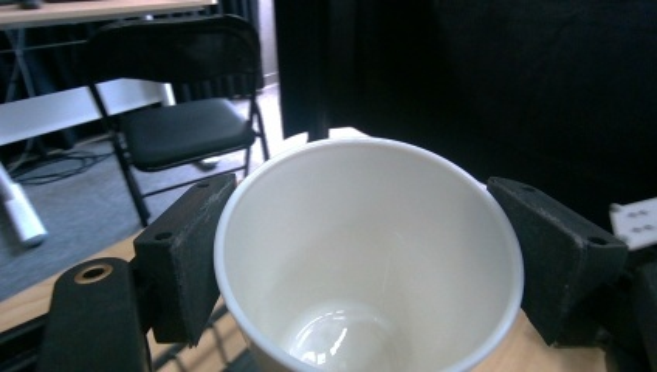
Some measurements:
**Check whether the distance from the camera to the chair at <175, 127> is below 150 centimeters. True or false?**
True

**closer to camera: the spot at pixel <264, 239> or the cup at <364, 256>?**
It looks like the spot at pixel <264, 239> is nearer.

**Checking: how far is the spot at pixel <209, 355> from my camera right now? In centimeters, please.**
The spot at pixel <209, 355> sits about 29.0 centimeters away.

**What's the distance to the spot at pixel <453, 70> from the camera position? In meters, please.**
Depth: 1.160 meters.

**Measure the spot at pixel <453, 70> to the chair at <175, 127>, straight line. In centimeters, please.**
Close to 94.1 centimeters.

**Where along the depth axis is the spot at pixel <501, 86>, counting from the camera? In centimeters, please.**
106.3 centimeters from the camera.

